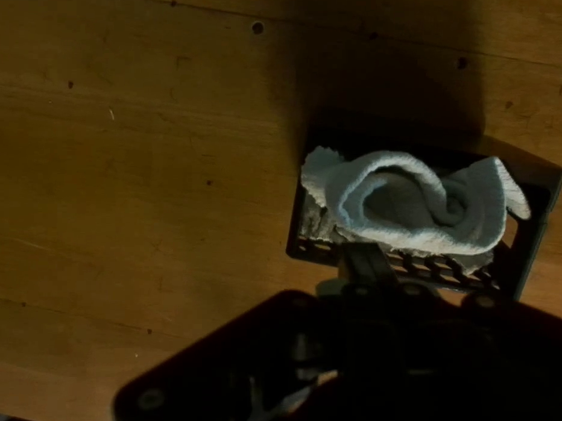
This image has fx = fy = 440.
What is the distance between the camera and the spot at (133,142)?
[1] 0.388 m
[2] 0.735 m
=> 1
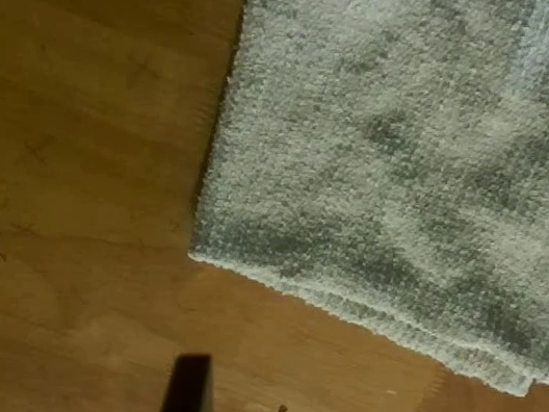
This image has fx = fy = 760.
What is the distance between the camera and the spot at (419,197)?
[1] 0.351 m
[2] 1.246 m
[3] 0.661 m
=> 1
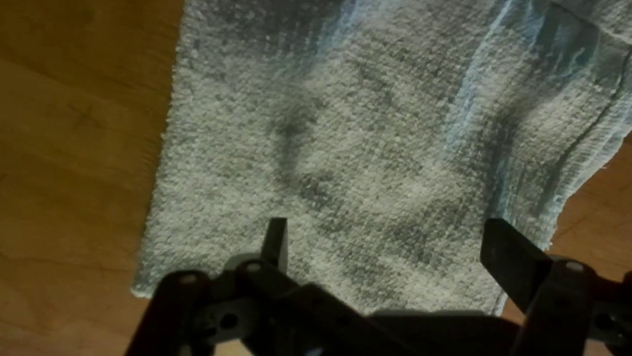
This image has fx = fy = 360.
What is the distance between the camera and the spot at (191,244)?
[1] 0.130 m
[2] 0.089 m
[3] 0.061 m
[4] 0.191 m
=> 4
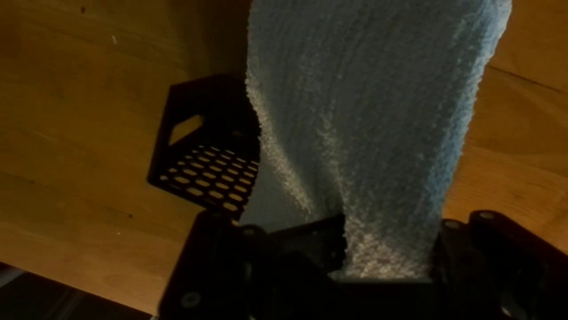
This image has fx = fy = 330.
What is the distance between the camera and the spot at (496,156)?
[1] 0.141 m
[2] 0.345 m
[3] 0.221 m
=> 2
